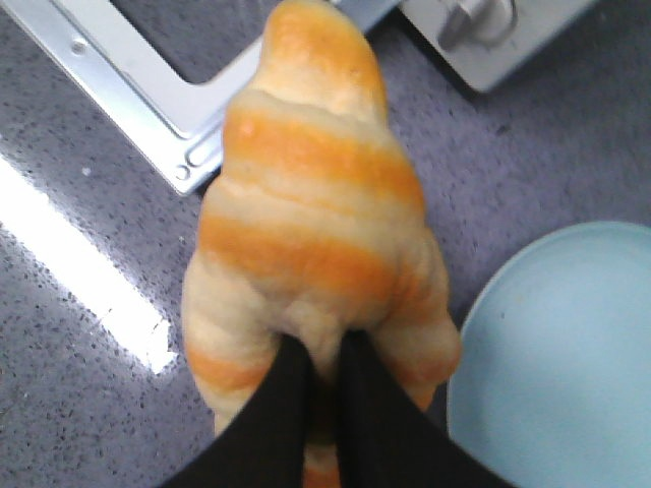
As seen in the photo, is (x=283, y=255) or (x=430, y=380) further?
(x=430, y=380)

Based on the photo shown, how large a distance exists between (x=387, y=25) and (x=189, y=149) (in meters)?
0.145

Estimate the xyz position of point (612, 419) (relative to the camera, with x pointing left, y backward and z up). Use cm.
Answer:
(-17.2, -29.9, -11.1)

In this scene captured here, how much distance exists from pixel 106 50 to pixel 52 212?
0.293 ft

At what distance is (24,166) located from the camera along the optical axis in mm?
268

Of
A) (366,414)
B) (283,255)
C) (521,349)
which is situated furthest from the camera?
(521,349)

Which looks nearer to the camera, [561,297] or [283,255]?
[283,255]

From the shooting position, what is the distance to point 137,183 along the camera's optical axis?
276 millimetres

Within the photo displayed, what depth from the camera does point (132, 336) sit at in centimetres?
26.8

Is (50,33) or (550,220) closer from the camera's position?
(50,33)

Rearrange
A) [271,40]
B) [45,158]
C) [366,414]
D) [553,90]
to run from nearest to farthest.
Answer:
[366,414], [271,40], [45,158], [553,90]

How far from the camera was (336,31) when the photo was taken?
13.2 cm

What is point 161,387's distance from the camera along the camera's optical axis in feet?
0.879

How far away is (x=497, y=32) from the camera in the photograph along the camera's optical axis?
0.233 m

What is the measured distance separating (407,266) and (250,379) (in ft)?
0.154

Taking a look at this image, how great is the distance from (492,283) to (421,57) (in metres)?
0.142

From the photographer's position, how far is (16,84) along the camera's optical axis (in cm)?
27.2

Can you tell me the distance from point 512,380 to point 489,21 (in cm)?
19.5

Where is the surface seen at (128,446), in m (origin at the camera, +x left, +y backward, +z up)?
(0.101, -0.263, -0.111)

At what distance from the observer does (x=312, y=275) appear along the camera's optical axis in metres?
0.112

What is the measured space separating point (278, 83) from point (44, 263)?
0.656ft

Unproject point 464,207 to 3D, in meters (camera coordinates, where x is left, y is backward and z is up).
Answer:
(-0.085, -0.302, 0.015)

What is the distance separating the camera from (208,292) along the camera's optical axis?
12.2cm
